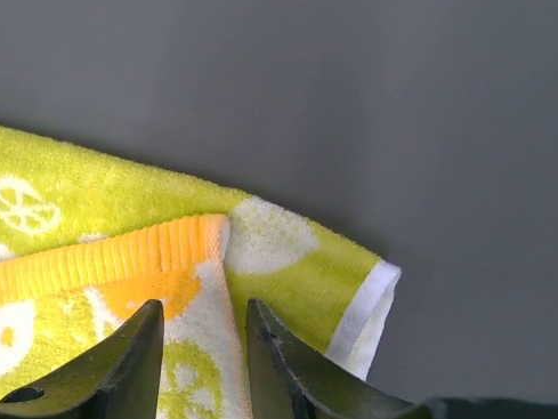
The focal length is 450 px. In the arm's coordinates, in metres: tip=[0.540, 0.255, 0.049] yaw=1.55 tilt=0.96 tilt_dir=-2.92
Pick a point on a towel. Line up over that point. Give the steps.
Towel: pixel (1, 256)
Going straight down, the gripper lands at: (213, 306)
Error right in the image ≈ -0.100 m
Error up in the image ≈ 0.018 m
Image right, in the arm's axes = (cos(yaw), sin(yaw)) = (cos(1.55), sin(1.55)) = (0.021, 1.000)
Image up, in the arm's axes = (-sin(yaw), cos(yaw)) = (-1.000, 0.021)
Move = error right × image right + error up × image up = -0.100 × (0.021, 1.000) + 0.018 × (-1.000, 0.021) = (-0.020, -0.100) m
Goal = tip + move = (0.540, 0.255) + (-0.020, -0.100) = (0.520, 0.155) m
Distance to move = √((-0.020)² + (-0.100)²) = 0.102 m
Lined up before the move (within 0.02 m)? 0.102 ≥ 0.02, so no
